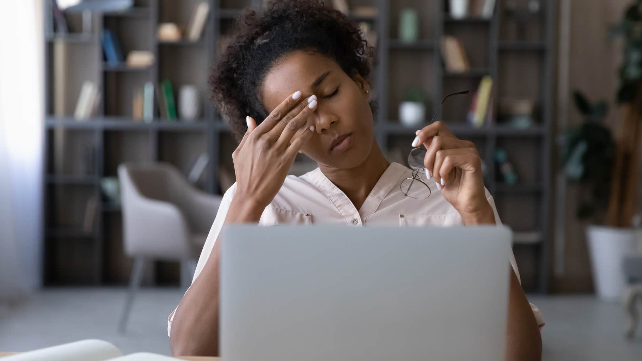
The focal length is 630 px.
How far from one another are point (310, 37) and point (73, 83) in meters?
3.70

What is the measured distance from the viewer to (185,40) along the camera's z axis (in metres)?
4.34

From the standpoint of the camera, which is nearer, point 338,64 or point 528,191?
point 338,64

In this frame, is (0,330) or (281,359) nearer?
(281,359)

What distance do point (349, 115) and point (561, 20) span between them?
3.77 m

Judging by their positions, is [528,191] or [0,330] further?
[528,191]

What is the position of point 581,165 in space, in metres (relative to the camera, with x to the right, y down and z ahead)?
(1.67, -0.10, 4.07)

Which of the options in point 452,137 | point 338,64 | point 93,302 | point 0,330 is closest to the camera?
point 452,137

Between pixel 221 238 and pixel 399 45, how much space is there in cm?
389

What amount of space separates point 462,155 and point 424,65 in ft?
11.8

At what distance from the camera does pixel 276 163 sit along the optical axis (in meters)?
1.12

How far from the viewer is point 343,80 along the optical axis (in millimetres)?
1287

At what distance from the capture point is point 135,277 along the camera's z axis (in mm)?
3420

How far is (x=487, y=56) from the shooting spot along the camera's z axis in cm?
452

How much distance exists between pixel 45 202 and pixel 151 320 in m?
1.42

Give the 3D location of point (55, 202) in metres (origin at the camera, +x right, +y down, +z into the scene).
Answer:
(-1.93, 0.16, 4.62)

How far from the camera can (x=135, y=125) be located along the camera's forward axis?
14.2ft

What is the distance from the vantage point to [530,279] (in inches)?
178

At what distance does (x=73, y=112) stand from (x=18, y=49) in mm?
641

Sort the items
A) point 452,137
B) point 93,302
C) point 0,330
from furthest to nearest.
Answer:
point 93,302, point 0,330, point 452,137

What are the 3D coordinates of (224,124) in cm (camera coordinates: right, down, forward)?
(-67, -39, 435)

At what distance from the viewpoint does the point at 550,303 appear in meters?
4.09

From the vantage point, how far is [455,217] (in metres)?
1.31
